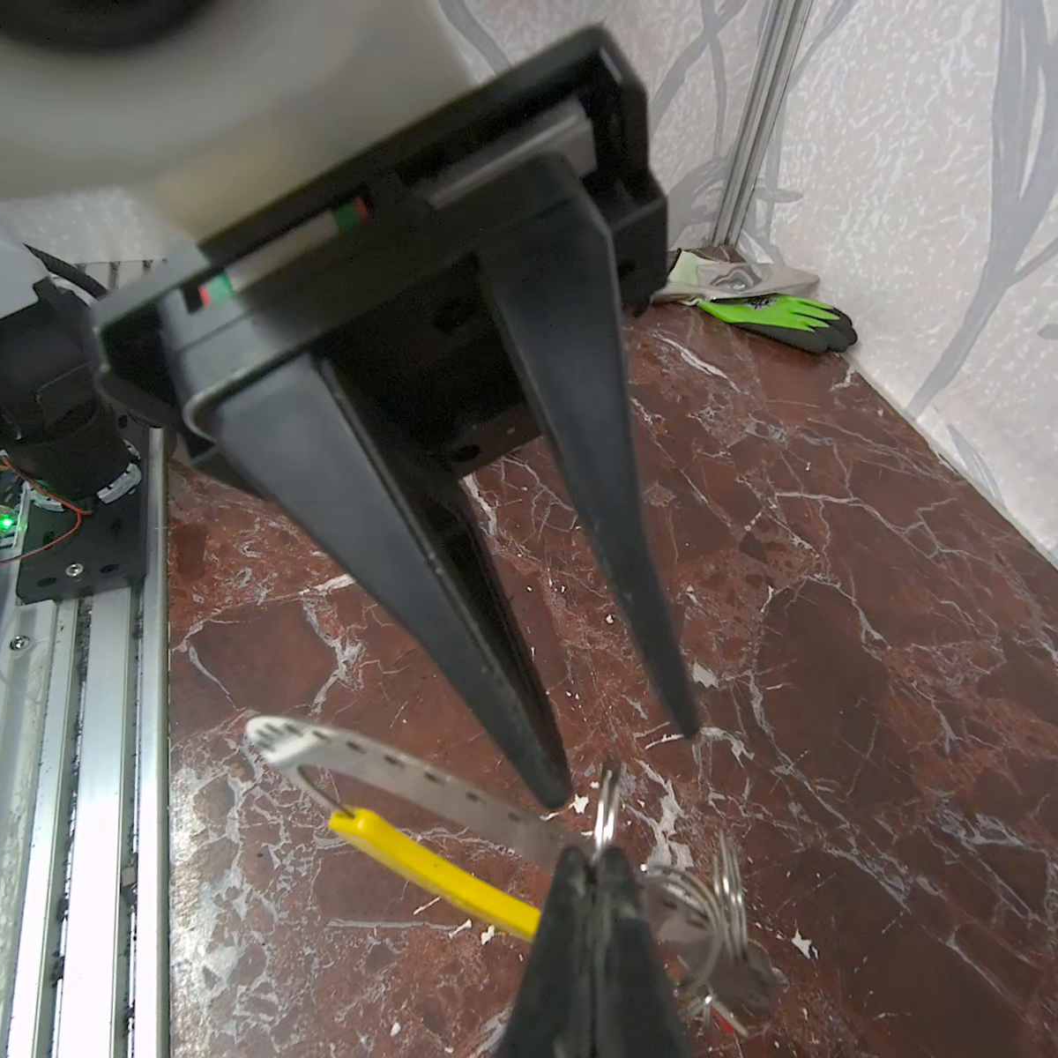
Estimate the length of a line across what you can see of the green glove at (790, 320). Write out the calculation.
Actual size ≈ 15.9 cm
Edges: (728, 301), (856, 340)
Size in the image = √((856 − 728)² + (340 − 301)²) = 134 px
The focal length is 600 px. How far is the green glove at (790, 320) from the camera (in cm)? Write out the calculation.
Depth = focal length × actual size / size in the image = 600 × 15.9 / 134 = 71.2 cm
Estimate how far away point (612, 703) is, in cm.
40.6
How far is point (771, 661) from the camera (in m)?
0.44
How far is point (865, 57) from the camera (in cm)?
65.2
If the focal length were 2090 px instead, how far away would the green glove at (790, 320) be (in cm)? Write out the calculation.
Depth = focal length × actual size / size in the image = 2090 × 15.9 / 134 = 248.0 cm
